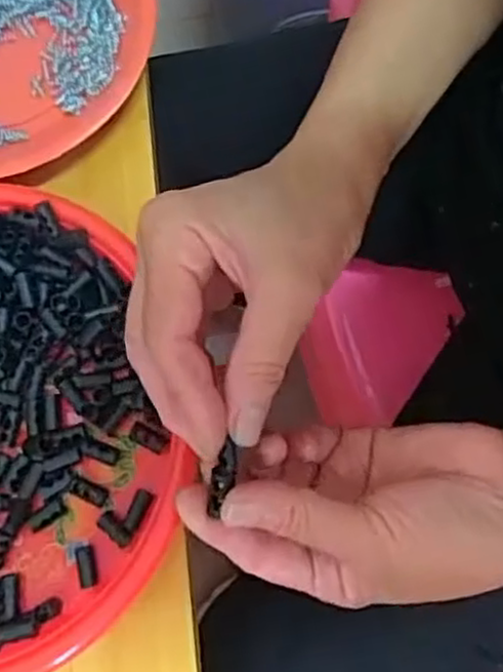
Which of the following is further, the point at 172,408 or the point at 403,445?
the point at 403,445

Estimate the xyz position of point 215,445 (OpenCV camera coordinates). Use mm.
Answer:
(-14, 38, 270)

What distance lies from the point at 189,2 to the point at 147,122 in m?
0.606

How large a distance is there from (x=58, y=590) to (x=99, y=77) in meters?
0.275

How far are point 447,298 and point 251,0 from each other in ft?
1.823

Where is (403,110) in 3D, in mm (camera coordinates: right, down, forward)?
(65, -99, 315)

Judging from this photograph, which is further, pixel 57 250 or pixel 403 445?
pixel 57 250

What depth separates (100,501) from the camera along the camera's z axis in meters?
0.364

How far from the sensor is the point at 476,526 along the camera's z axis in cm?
27.8

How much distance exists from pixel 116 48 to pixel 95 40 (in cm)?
1.6

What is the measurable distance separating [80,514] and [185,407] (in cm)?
13.2

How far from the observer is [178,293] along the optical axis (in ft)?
0.851

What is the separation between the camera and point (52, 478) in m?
0.364

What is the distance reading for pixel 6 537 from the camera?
361 millimetres

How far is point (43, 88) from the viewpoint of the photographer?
0.416m

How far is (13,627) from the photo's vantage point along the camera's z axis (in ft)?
1.137

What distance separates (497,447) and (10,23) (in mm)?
363

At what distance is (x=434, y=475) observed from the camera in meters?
0.294

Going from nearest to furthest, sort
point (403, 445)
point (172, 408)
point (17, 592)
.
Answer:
1. point (172, 408)
2. point (403, 445)
3. point (17, 592)

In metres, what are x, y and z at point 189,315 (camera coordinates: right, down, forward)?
(-0.023, -0.008, 0.260)

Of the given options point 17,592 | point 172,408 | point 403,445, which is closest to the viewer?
point 172,408

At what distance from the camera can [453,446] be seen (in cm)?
29.9
